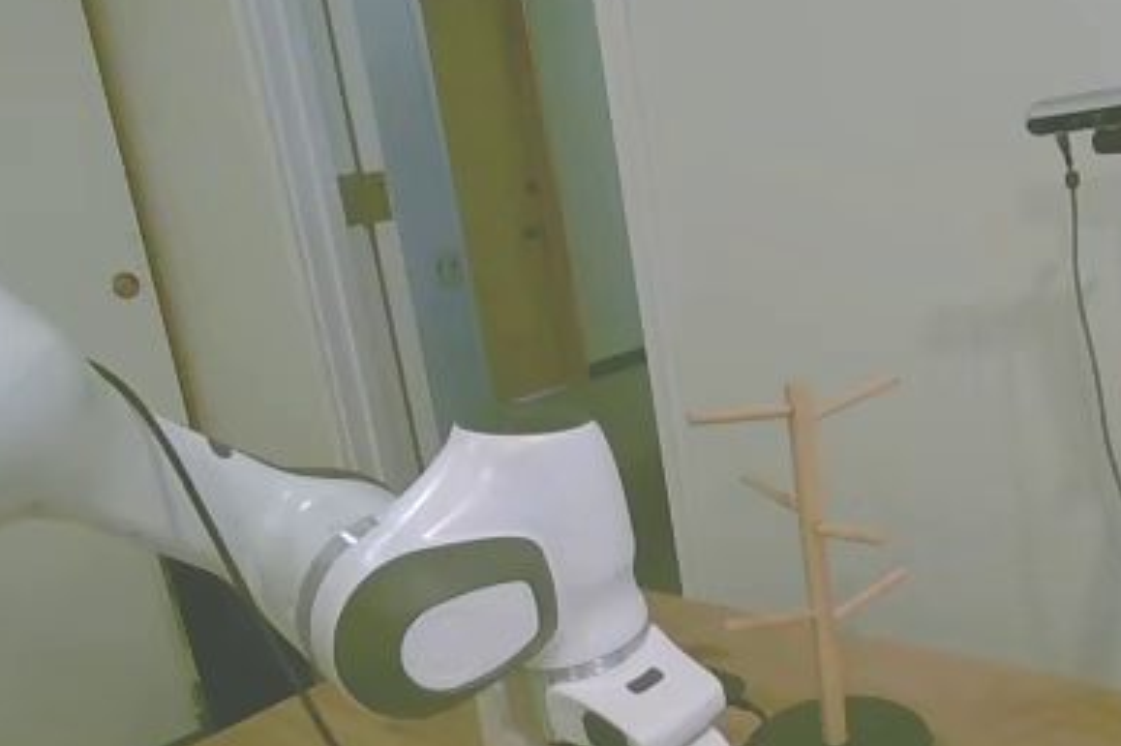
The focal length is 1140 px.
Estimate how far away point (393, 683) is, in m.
0.523
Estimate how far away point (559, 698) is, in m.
0.599
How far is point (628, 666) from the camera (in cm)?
61.2
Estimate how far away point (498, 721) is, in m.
0.704
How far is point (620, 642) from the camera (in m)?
0.606
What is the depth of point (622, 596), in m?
0.609
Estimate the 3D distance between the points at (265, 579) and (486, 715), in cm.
17.9
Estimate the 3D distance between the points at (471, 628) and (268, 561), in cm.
13.3
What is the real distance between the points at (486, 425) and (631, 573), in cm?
11.4
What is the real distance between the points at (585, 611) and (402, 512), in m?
0.107
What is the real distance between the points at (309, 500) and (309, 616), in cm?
8.4
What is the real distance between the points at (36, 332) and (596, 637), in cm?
29.3
